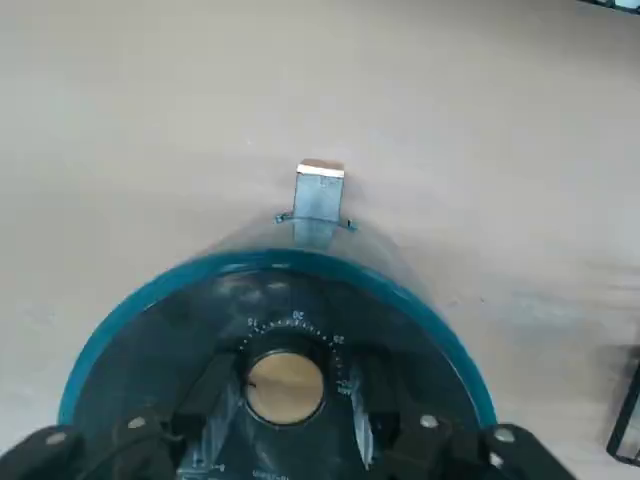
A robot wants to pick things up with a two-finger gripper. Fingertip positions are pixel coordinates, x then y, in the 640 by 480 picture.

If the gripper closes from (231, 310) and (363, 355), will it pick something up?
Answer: No

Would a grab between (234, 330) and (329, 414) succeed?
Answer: Yes

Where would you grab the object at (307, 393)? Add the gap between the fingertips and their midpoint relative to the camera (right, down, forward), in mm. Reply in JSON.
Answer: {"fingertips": [[221, 349], [353, 388]], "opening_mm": 59, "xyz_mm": [-15, 53, 166]}

